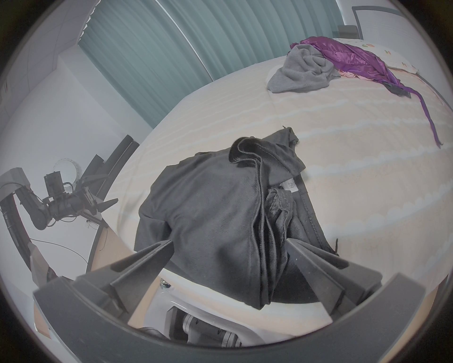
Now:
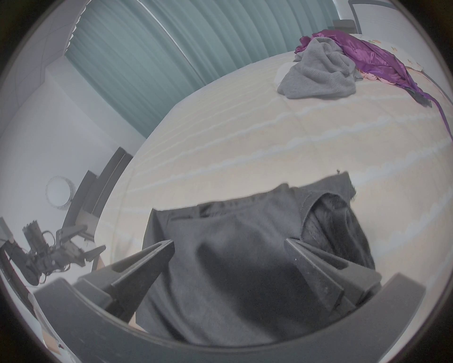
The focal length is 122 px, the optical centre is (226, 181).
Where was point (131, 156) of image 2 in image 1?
[138, 144]
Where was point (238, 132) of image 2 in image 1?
[232, 115]
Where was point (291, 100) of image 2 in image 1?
[274, 93]
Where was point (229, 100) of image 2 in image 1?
[230, 94]
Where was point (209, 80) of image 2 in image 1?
[217, 76]
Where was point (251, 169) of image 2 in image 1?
[236, 135]
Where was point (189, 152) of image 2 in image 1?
[195, 130]
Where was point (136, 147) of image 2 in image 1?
[143, 135]
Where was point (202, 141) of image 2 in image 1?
[206, 122]
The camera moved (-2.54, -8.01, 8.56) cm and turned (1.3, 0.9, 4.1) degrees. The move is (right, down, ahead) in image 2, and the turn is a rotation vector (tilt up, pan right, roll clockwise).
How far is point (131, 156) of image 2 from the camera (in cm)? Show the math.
In image 1: (138, 144)
Lens distortion: too large to triangulate
Depth: about 184.5 cm
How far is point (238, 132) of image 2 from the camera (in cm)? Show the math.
In image 1: (232, 115)
Lens distortion: too large to triangulate
Depth: about 24.2 cm
